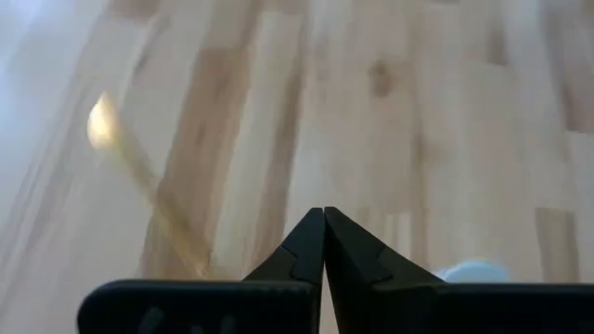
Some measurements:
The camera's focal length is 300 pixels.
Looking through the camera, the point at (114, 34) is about 243 millimeters away.
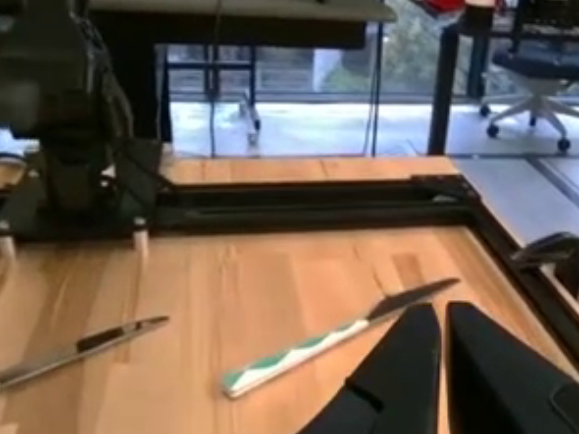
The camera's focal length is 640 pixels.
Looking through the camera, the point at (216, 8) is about 880 millimeters away.
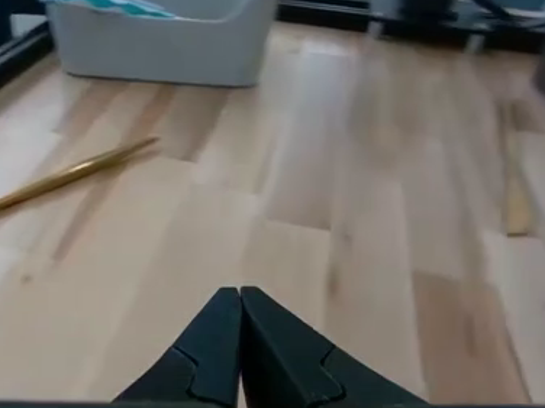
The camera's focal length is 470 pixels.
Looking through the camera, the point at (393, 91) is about 453 millimeters away.
